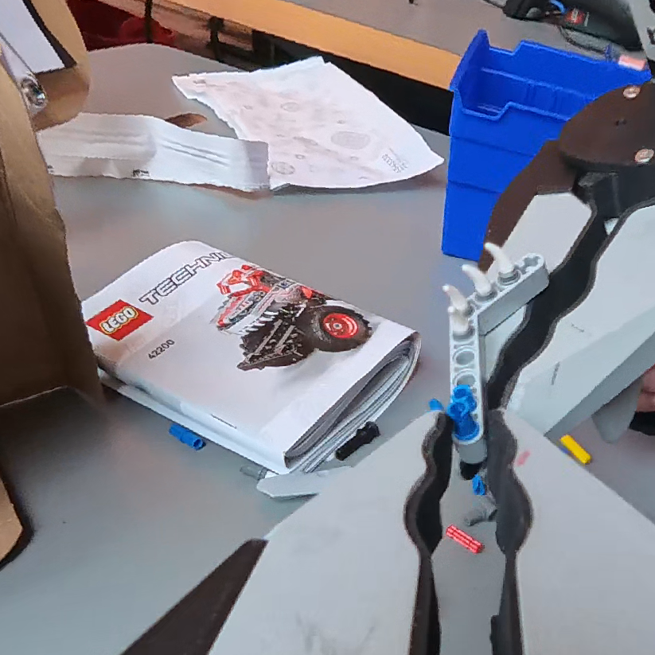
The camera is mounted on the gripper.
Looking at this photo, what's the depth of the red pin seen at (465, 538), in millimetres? ~235 mm.
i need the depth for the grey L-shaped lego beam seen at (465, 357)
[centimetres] ~15.6 cm.
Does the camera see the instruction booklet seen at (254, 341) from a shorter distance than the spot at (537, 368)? Nope.
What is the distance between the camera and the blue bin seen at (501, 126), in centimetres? ~39.8 cm.
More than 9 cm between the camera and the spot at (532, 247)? Yep.
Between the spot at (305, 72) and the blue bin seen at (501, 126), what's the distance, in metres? ~0.351 m.
